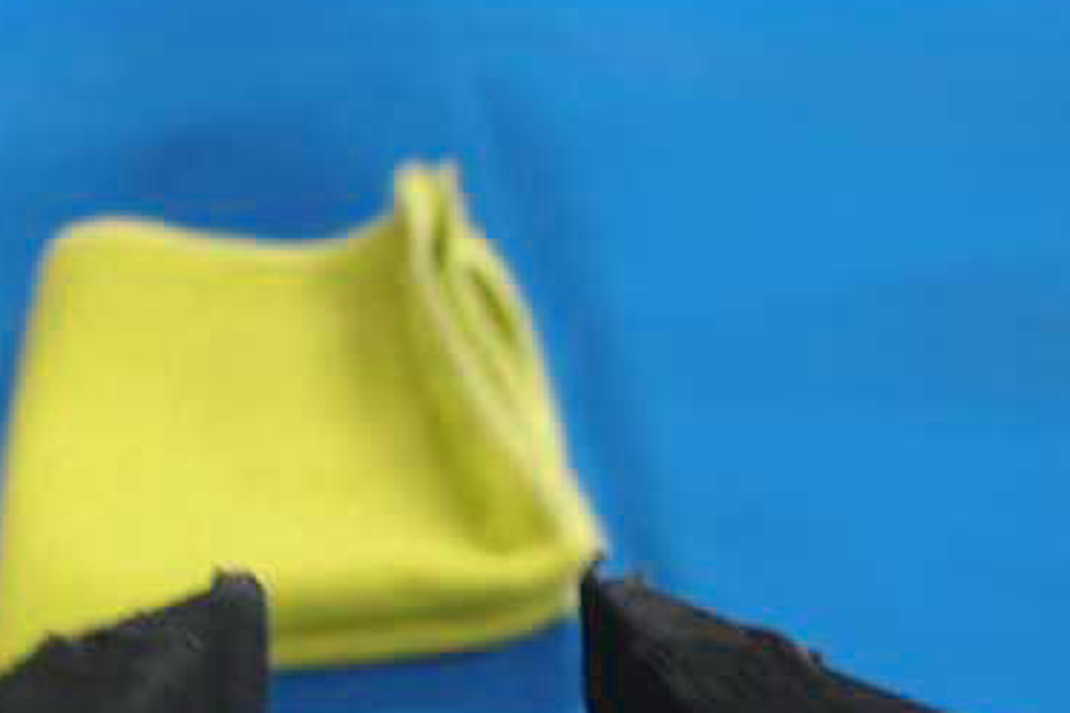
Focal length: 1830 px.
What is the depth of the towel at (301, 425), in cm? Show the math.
Physical span ≈ 13.3 cm
Opposite edges: (1, 463), (546, 395)
Span in the image = √((546 − 1)² + (463 − 395)²) = 549 px
Distance = focal length × physical span / span in the image = 1830 × 13.3 / 549 = 44.3 cm
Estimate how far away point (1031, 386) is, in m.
0.453
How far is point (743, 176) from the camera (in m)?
0.511
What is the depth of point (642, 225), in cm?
50.2
